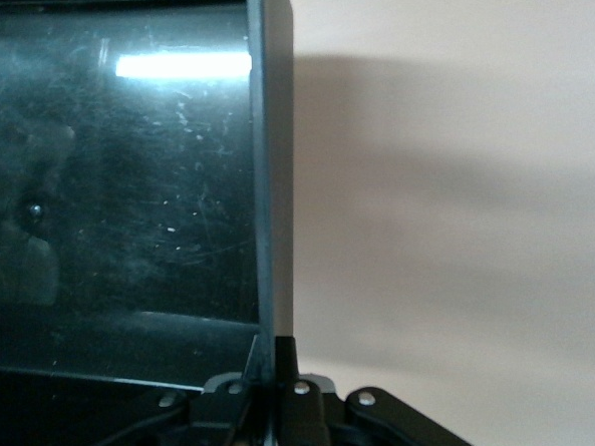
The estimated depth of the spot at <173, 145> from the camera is 0.210 m.
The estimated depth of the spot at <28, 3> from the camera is 0.197 m.
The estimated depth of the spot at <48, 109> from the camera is 0.212 m.
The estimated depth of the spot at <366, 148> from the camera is 0.290 m.
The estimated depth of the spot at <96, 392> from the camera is 0.230 m.
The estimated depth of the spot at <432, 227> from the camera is 0.298 m.
